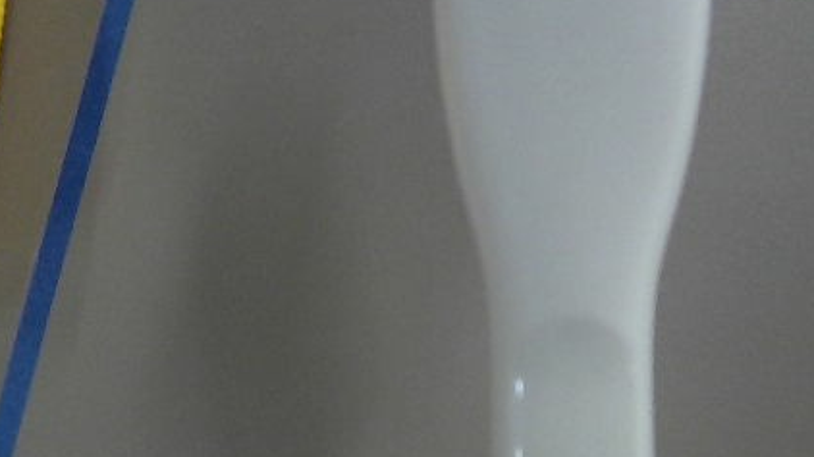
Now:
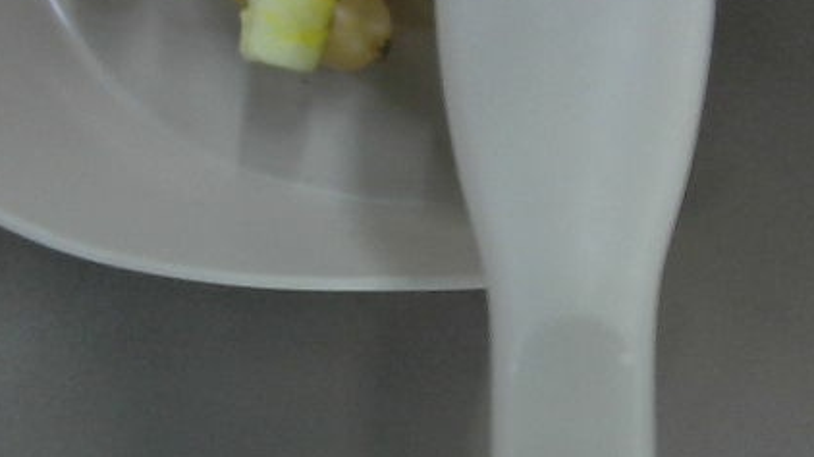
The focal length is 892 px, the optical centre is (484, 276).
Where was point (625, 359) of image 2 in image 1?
moved
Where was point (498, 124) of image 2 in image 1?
moved
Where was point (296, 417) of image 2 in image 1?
out of view
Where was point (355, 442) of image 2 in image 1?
out of view
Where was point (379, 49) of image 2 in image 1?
out of view
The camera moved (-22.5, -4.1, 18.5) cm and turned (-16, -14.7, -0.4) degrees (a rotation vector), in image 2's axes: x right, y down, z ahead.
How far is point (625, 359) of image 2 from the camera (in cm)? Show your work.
Same point in image 1: it moved, so can't triangulate
Depth by eye ≈ 12.5 cm
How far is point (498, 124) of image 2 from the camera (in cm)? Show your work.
Same point in image 1: it moved, so can't triangulate
Depth by eye ≈ 12.5 cm
